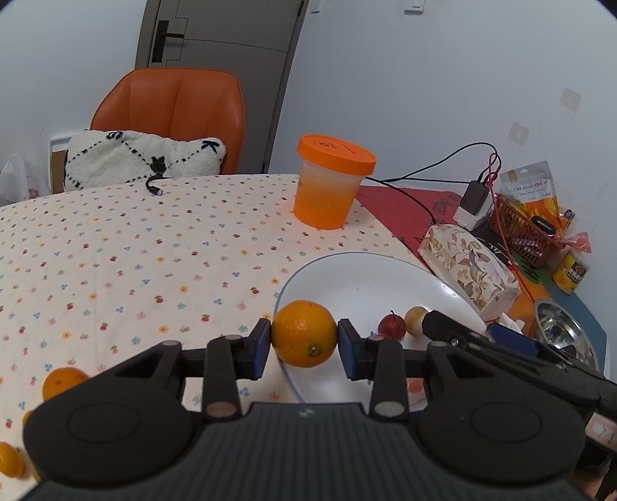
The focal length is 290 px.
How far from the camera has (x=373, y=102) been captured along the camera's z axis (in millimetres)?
1002

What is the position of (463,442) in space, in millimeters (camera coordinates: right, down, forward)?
(33, 38, 44)

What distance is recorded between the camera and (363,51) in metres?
0.97

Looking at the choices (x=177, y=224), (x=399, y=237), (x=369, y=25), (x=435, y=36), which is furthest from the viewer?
(x=369, y=25)

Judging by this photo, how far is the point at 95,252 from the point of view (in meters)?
0.24

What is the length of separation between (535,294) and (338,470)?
0.56 metres

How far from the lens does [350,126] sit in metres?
1.14

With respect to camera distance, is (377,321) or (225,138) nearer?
(377,321)

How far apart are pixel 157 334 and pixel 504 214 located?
707 millimetres

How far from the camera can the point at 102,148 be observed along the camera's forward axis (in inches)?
22.04

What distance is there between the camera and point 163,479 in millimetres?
35

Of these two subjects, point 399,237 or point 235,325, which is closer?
point 235,325

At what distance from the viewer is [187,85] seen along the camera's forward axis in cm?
68.1

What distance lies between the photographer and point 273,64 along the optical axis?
138.2 centimetres

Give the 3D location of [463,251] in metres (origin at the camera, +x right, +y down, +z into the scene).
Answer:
(0.195, -0.008, 0.319)

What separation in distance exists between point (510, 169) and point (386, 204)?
44.8cm

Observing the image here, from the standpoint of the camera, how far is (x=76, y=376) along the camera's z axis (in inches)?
4.71

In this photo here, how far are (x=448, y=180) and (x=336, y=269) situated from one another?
0.73 meters

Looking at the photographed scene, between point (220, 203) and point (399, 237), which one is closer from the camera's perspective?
point (220, 203)

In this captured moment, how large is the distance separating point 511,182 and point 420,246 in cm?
43.8

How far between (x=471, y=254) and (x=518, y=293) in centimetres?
9.2

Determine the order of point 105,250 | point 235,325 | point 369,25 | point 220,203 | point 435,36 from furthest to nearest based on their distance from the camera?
1. point 369,25
2. point 435,36
3. point 220,203
4. point 105,250
5. point 235,325

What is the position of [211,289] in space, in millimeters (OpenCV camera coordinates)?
(-85, 29, 250)
